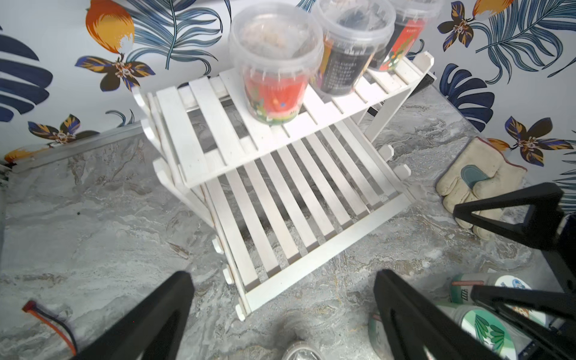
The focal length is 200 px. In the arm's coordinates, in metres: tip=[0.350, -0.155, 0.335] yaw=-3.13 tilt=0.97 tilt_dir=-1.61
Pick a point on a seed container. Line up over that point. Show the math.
Seed container: pixel (274, 72)
Going straight down, the gripper lands at: (273, 285)
Offset right in the image ≈ -0.007 m
Offset up in the image ≈ 0.112 m
Image right, in the arm's axes = (cos(yaw), sin(yaw)) = (cos(-3.13), sin(-3.13)) = (-1.000, -0.012)
Image up, in the arm's axes = (-sin(yaw), cos(yaw)) = (0.012, -1.000)
Move = offset right × image right + offset up × image up = -0.007 × (-1.000, -0.012) + 0.112 × (0.012, -1.000) = (0.008, -0.112) m
New position = tip + move = (0.350, -0.155) + (0.008, -0.112) = (0.358, -0.267) m
Length of the move = √(0.008² + (-0.112)²) = 0.112 m
Already lined up (within 0.02 m)? 0.112 ≥ 0.02, so no
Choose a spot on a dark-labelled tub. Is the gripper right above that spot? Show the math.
Dark-labelled tub: pixel (349, 62)
Going straight down, the gripper lands at: (273, 285)
Offset right in the image ≈ 0.056 m
Offset up in the image ≈ 0.153 m
Image right, in the arm's axes = (cos(yaw), sin(yaw)) = (cos(-3.13), sin(-3.13)) = (-1.000, -0.012)
Image up, in the arm's axes = (-sin(yaw), cos(yaw)) = (0.012, -1.000)
Move = offset right × image right + offset up × image up = 0.056 × (-1.000, -0.012) + 0.153 × (0.012, -1.000) = (-0.054, -0.154) m
New position = tip + move = (0.350, -0.155) + (-0.054, -0.154) = (0.296, -0.309) m
Length of the move = √((-0.054)² + (-0.154)²) = 0.163 m
Lined up (within 0.02 m)? 0.163 ≥ 0.02, so no
